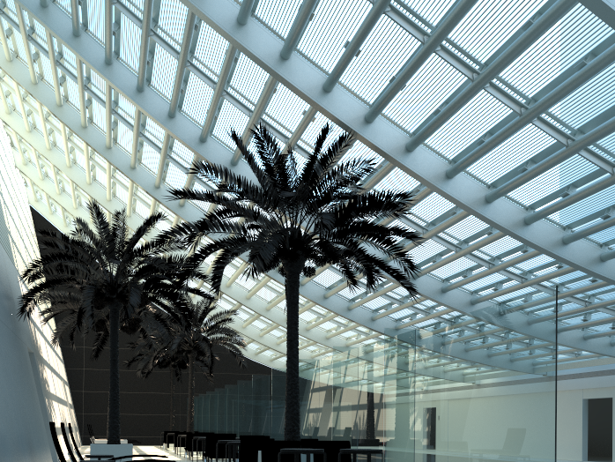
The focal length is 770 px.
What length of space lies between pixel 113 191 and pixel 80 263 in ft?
43.6

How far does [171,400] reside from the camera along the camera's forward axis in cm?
4022

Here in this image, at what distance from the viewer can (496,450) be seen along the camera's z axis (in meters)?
8.91

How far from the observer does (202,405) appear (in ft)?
117

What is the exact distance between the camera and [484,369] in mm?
9479

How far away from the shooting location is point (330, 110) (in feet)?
50.7

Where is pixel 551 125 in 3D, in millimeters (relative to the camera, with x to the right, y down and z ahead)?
(3980, -1678, 13119)

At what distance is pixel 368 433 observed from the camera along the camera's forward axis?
13.5 m

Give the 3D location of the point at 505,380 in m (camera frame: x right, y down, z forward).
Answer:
(2.35, 1.73, 8.93)

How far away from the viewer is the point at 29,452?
15213 mm

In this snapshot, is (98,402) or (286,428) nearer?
(286,428)

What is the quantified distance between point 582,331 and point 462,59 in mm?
12660

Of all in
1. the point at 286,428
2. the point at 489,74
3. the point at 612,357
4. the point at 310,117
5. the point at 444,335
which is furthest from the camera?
the point at 612,357

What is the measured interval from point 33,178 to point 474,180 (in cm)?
2717

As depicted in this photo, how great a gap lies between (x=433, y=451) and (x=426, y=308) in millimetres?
14839

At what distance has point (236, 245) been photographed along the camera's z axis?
1428 cm

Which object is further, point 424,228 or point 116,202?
point 116,202

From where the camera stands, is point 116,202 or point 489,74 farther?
point 116,202

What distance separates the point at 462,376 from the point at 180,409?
35.4 metres

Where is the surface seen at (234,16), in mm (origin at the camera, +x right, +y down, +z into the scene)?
(-1298, -3775, 15397)

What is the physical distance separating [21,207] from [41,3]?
1603 centimetres

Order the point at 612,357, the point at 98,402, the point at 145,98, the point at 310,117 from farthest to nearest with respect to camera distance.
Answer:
the point at 98,402 > the point at 612,357 > the point at 145,98 > the point at 310,117

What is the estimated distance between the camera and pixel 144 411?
140 feet
